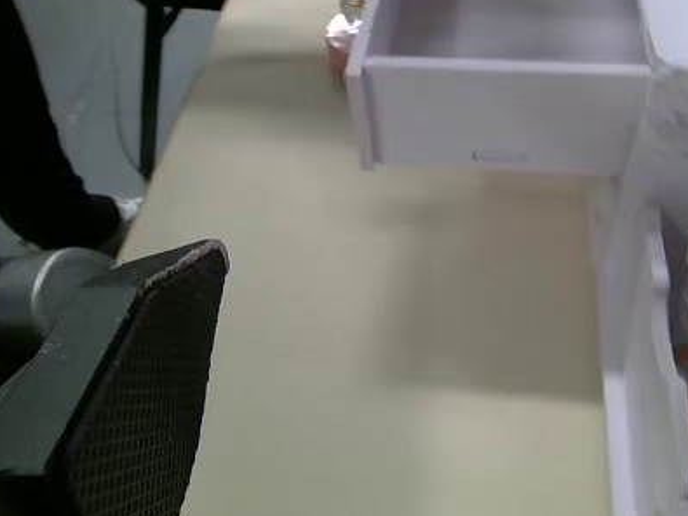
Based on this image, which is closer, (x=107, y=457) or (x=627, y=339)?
(x=107, y=457)

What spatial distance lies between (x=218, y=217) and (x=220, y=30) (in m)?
0.160

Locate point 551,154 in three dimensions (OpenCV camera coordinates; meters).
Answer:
(0.077, -0.038, 0.246)

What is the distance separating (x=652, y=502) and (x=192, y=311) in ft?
0.583

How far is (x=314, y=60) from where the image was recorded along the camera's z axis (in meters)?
0.415

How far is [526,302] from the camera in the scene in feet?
0.978

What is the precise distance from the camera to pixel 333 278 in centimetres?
31.9

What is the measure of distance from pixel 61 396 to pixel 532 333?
249 millimetres

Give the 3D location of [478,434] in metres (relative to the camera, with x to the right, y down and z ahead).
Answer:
(0.052, 0.068, 0.267)

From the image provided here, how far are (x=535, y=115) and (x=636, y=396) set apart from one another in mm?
103

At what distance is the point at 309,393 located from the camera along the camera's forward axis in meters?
0.287

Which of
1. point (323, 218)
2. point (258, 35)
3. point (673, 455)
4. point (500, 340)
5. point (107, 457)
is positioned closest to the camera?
point (107, 457)

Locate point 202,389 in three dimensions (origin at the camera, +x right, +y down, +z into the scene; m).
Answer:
(-0.018, 0.017, 0.093)

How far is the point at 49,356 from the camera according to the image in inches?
2.70

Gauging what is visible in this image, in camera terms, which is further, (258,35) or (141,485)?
(258,35)

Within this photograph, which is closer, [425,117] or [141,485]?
[141,485]

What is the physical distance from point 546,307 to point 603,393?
1.71 inches

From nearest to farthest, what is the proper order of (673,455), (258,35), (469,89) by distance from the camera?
(673,455) < (469,89) < (258,35)

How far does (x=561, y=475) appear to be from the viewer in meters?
0.254

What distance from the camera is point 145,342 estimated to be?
0.245 feet

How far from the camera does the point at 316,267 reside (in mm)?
324

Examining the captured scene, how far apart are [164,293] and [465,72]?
17.2 cm

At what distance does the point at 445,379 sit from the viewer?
283 millimetres
